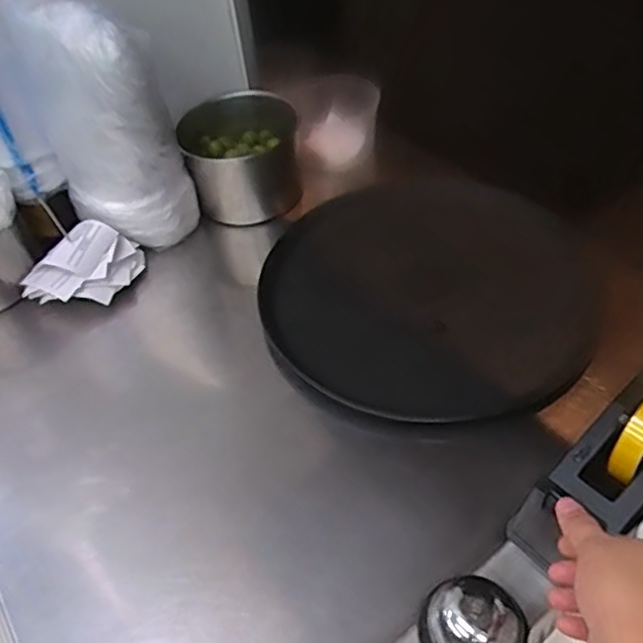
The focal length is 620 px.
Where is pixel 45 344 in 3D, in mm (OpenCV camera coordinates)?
(-362, 31, 816)

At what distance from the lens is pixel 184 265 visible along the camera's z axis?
2.832 feet

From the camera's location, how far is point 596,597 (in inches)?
13.39

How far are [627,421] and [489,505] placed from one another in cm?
15.8

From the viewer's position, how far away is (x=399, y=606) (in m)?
0.507

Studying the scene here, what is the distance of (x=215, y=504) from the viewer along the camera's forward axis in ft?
1.938

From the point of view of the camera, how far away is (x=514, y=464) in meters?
0.591

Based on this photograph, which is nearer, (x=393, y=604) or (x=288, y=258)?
(x=393, y=604)

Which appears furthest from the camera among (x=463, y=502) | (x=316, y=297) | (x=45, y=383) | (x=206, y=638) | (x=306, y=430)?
(x=45, y=383)

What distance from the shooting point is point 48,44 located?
61.2 cm

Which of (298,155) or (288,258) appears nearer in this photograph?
(288,258)

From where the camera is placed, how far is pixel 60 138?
71.8cm

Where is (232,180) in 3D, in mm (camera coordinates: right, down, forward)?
(-118, -188, 828)

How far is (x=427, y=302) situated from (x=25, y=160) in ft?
1.688

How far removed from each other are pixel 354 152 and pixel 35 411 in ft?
1.981

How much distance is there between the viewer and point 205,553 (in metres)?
0.559

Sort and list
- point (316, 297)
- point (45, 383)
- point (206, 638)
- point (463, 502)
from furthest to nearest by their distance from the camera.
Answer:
point (45, 383) → point (316, 297) → point (463, 502) → point (206, 638)

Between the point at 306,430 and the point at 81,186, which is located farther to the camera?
the point at 81,186

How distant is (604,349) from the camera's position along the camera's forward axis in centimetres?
66.1

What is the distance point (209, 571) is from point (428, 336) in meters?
0.345

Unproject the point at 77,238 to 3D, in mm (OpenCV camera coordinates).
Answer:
(-309, -105, 788)

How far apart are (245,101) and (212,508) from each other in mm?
588

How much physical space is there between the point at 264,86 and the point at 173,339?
387mm
